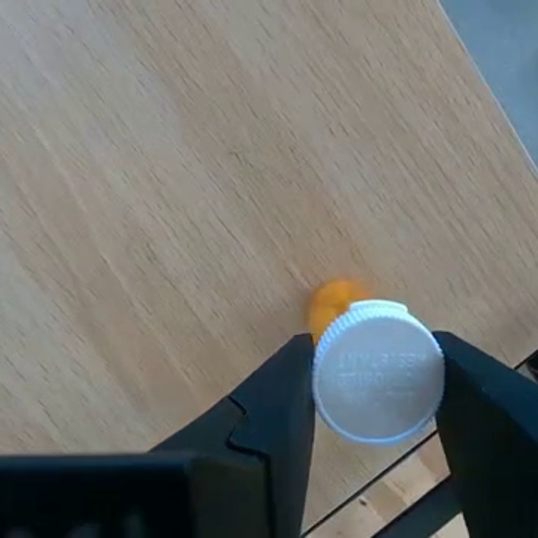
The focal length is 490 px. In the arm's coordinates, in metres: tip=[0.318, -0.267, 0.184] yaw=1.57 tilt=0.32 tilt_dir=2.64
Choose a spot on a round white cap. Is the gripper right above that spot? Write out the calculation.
Round white cap: at (377, 360)
Spot straight below the gripper: (380, 352)
Error right in the image ≈ -0.005 m
Error up in the image ≈ 0.003 m
Image right, in the arm's axes = (cos(yaw), sin(yaw)) = (cos(1.57), sin(1.57)) = (0.001, 1.000)
Image up, in the arm's axes = (-sin(yaw), cos(yaw)) = (-1.000, 0.001)
Move = error right * image right + error up * image up = -0.005 * (0.001, 1.000) + 0.003 * (-1.000, 0.001) = (-0.003, -0.005) m
Goal = tip + move = (0.318, -0.267) + (-0.003, -0.005) = (0.315, -0.272) m
Length of the move = sqrt((-0.003)^2 + (-0.005)^2) = 0.006 m
Lined up (within 0.02 m)? 0.006 < 0.02, so yes
